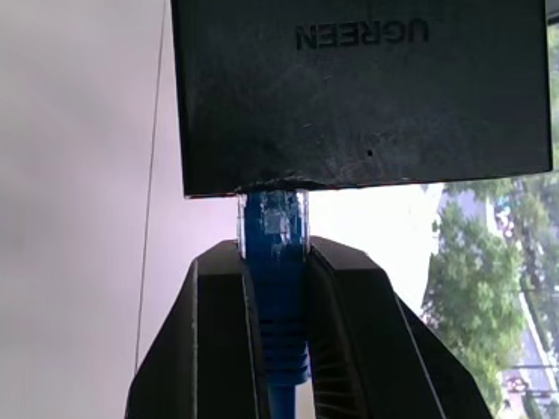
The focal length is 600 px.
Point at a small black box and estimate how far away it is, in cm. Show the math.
Pixel: (359, 18)
Edge pixels: (175, 43), (544, 20)
Size in pixels = sqrt((544 - 175)^2 + (43 - 20)^2) = 370 px
Real size: about 5.1 cm
Depth = focal length * real size / size in pixels = 600 * 5.1 / 370 = 8.3 cm
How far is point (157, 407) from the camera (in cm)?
6.4
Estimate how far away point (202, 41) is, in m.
0.082
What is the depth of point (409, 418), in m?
0.061
